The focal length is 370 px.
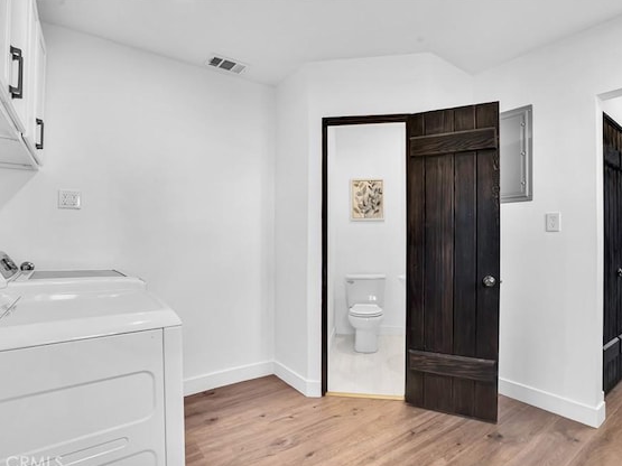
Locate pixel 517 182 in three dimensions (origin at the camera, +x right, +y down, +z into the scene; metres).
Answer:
(1.50, -0.37, 2.66)

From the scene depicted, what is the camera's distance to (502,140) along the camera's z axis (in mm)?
2741

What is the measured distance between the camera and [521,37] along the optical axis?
2377 millimetres

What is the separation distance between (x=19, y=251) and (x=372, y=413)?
235cm

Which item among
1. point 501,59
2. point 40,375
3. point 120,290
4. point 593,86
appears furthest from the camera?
point 501,59

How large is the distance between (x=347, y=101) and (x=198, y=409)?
2.39 metres

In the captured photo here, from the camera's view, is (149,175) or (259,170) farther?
(259,170)

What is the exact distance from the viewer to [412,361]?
2.53 metres

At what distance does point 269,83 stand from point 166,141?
1.00m

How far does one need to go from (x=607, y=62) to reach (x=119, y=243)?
10.7ft

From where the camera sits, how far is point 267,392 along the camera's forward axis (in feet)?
9.09

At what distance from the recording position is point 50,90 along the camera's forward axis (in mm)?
2293

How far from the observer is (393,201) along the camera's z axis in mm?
4213

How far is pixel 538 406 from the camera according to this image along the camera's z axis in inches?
96.5

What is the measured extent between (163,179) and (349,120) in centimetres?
140

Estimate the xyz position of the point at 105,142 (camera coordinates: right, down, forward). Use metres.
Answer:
(-1.34, -0.59, 2.46)

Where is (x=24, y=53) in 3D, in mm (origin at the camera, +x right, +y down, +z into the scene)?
(-1150, -721, 1522)

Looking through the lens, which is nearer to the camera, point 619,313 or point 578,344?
point 578,344

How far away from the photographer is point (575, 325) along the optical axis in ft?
7.62

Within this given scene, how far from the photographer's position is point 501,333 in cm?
275

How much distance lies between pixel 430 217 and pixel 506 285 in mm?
837

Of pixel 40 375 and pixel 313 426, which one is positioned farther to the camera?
pixel 313 426

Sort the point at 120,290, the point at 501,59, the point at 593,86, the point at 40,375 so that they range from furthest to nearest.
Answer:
the point at 501,59
the point at 593,86
the point at 120,290
the point at 40,375
